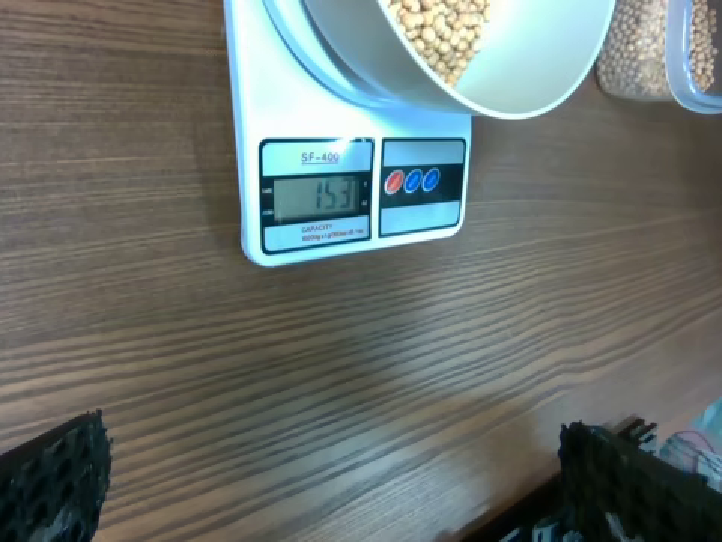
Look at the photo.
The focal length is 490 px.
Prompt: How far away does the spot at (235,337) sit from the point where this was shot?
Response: 0.248 m

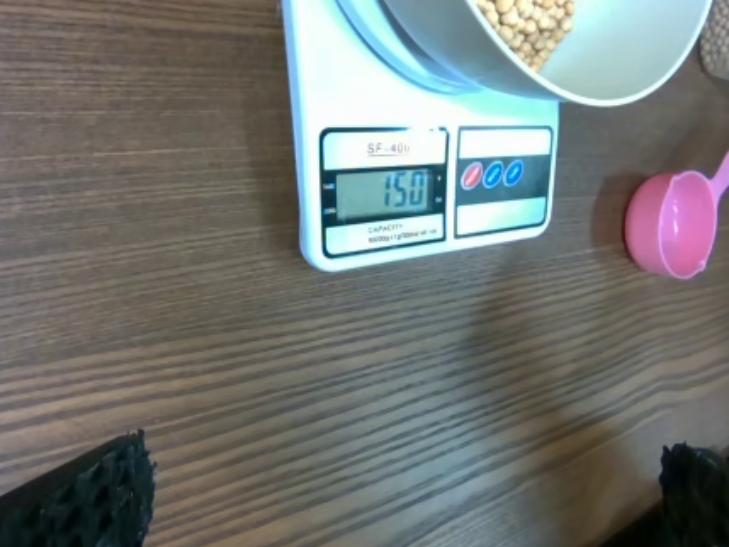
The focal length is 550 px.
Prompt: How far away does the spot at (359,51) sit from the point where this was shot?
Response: 0.228 m

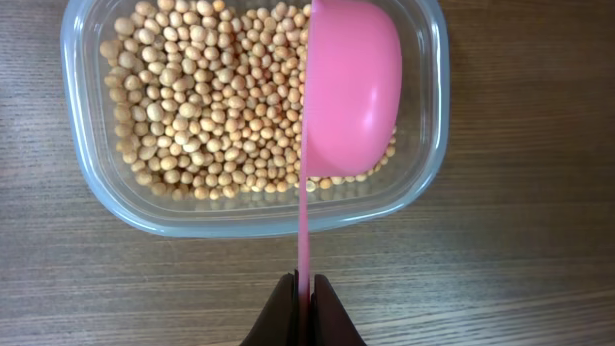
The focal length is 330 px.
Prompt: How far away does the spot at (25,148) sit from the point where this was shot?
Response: 0.189 m

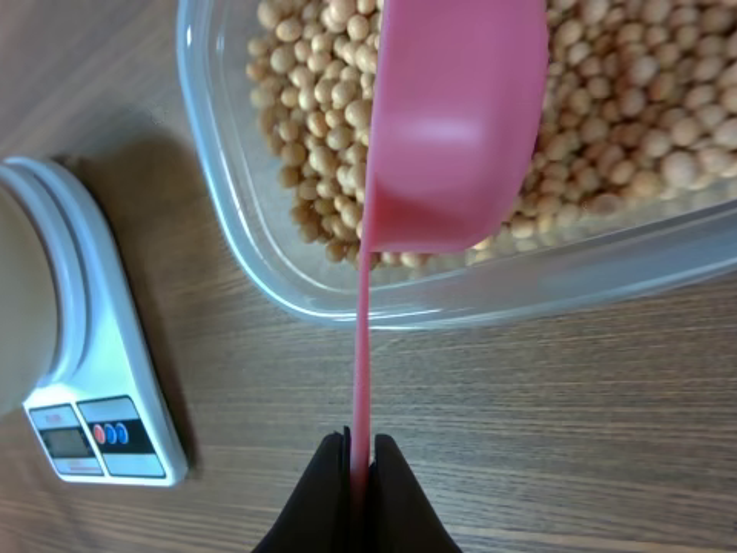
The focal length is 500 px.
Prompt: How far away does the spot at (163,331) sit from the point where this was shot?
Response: 0.291 m

